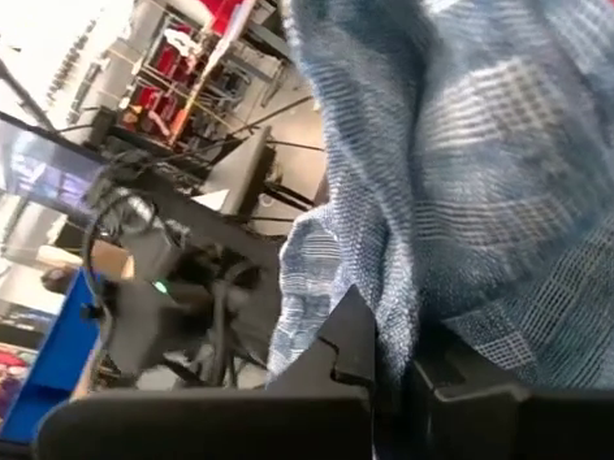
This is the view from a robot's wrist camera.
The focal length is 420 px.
<question>How big is the depth gap between the surface at column 407, row 212 and the surface at column 174, row 413?
a: 28 centimeters
b: 16 centimeters
c: 9 centimeters
d: 5 centimeters</question>
<answer>d</answer>
<question>Which one's nearer, the surface at column 223, row 319 or the surface at column 439, row 329?
a: the surface at column 223, row 319
b: the surface at column 439, row 329</question>
<answer>b</answer>
<question>Is the surface at column 7, row 428 farther from the camera than the surface at column 215, row 190?
a: Yes
b: No</question>
<answer>a</answer>
